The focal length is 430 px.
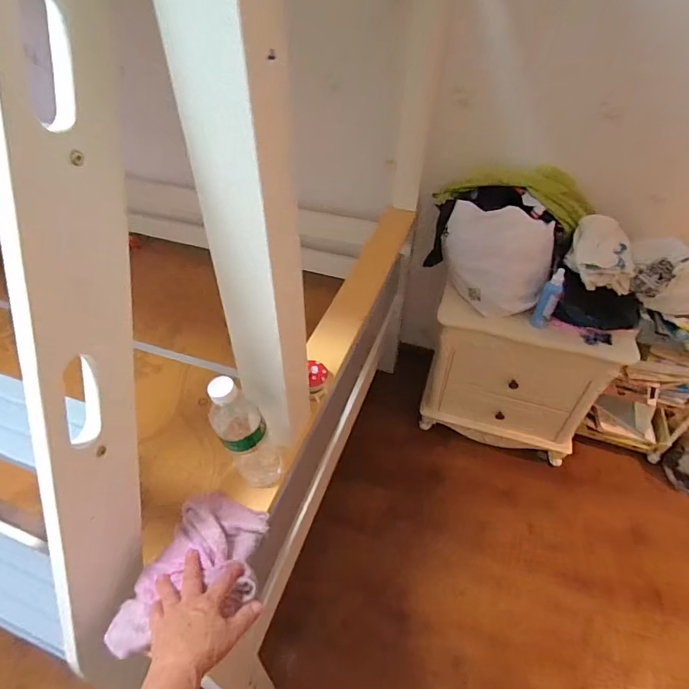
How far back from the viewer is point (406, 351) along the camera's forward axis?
173.9cm

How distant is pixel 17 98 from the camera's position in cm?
30.9

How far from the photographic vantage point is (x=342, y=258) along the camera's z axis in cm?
151.2

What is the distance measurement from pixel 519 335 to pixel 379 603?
33.84 inches

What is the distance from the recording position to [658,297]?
1196 mm

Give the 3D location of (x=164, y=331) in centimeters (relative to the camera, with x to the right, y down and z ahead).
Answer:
(-61.0, -4.3, 144.7)

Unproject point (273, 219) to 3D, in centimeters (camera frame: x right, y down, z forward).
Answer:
(-24.8, -43.5, 148.5)

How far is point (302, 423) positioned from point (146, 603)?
316 millimetres

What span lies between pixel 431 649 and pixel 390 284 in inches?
41.59

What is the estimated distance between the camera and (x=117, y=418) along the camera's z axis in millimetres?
494

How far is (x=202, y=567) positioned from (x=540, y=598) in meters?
1.101

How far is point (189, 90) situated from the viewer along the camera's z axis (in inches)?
14.17

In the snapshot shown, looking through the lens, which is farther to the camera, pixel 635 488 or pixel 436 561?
pixel 635 488

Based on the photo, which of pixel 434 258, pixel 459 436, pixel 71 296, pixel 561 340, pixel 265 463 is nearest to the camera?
pixel 71 296

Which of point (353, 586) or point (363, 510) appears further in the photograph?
point (363, 510)

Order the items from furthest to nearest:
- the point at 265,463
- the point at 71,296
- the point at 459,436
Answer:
the point at 459,436 → the point at 265,463 → the point at 71,296

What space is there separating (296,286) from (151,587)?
46.52 inches

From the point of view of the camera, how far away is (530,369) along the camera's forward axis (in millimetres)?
1300

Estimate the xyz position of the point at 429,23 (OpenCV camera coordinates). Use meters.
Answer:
(0.210, -0.798, 1.057)

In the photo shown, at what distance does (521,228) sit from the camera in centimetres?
113.1

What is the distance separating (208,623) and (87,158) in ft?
1.554

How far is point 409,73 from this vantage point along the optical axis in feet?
3.759

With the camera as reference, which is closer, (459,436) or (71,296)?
(71,296)
